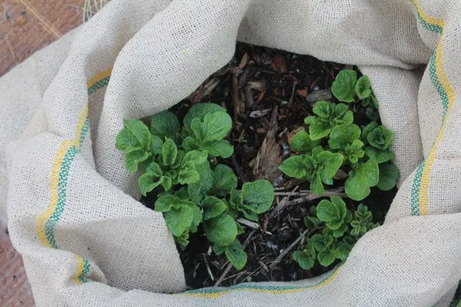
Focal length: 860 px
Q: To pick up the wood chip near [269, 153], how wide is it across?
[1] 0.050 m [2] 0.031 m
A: [2]
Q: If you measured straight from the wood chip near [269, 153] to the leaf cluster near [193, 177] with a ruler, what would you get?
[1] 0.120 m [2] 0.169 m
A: [2]
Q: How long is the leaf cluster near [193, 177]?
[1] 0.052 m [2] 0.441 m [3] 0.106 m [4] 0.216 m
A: [4]
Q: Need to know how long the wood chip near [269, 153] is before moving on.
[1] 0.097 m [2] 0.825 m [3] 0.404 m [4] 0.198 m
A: [1]
